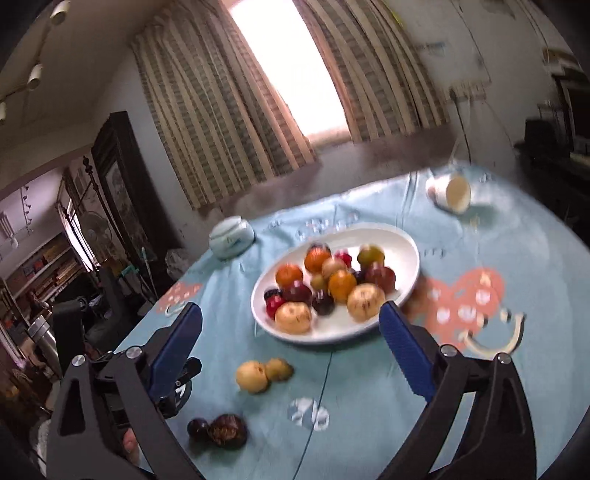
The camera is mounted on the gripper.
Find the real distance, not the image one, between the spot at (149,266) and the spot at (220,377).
1724 mm
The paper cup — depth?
334 mm
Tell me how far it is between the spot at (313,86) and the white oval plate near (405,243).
970 mm
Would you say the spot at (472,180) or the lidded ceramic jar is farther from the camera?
the lidded ceramic jar
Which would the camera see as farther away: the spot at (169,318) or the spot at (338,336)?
the spot at (169,318)
